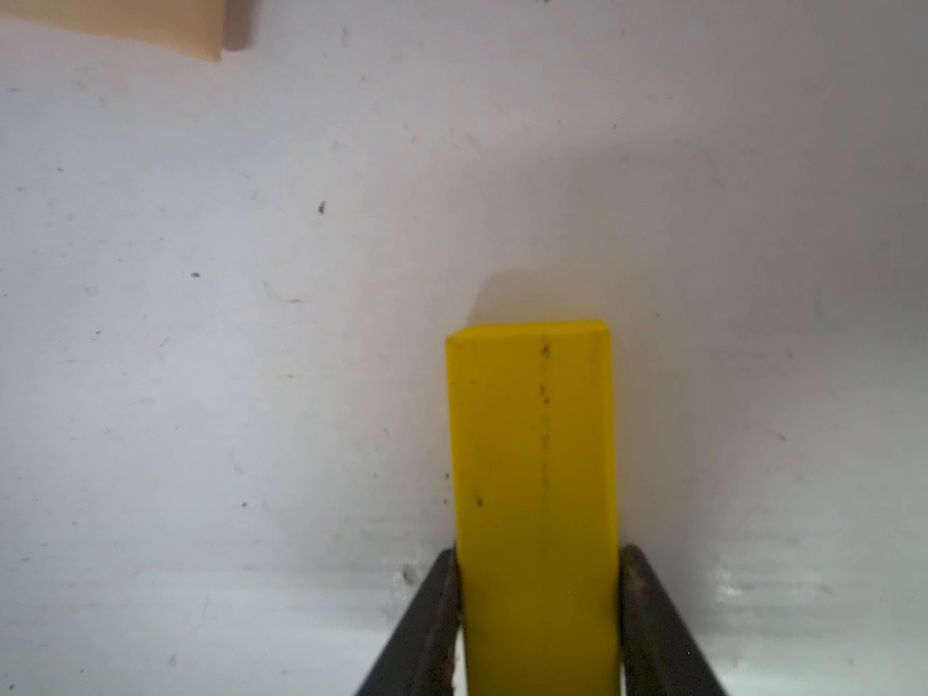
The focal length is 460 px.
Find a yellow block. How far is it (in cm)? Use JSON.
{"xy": [529, 374], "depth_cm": 7.8}
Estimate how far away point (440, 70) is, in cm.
8.6
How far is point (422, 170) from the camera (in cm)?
8.8
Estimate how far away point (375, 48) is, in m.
0.086
